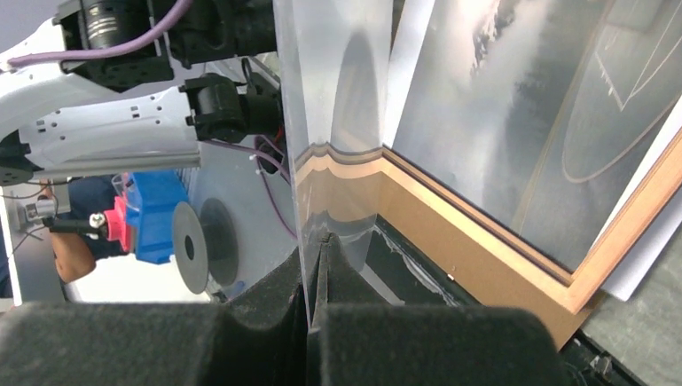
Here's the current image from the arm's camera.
What's the distance from my viewpoint to the spot at pixel (551, 342)? No need to be exact. Answer: About 3 cm.
Depth of the spot at pixel (228, 270) from the viewer? No need to be exact. Answer: About 84 cm.
What's the straight distance from the spot at pixel (551, 342) over to the spot at pixel (228, 270)? No need to be exact. Answer: About 87 cm.
depth of the spot at pixel (516, 40)
No need to be exact. Answer: About 33 cm.
